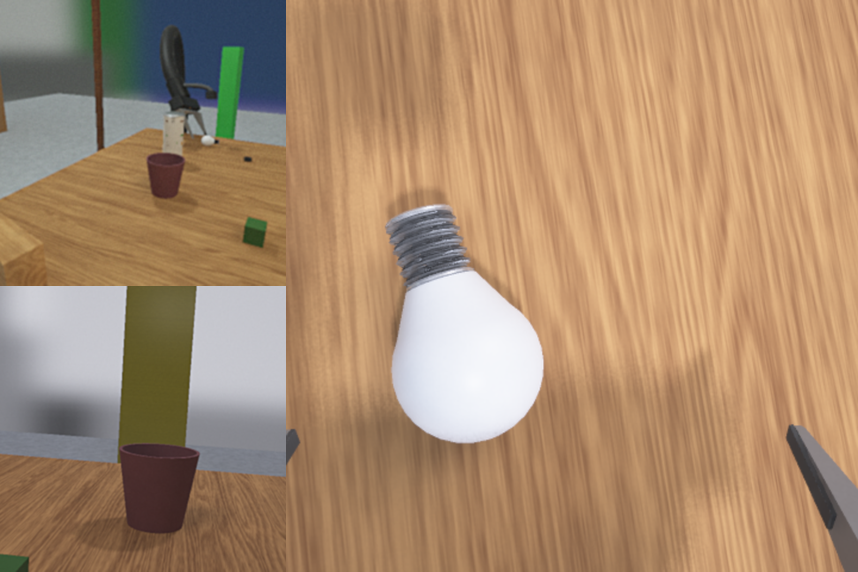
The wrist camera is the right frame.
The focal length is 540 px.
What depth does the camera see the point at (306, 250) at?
0.140 m

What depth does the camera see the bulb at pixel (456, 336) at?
0.113 m

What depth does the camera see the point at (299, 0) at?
0.148 m

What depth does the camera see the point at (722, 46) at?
0.174 m

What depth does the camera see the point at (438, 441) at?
0.141 m

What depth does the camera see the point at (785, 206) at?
0.171 m

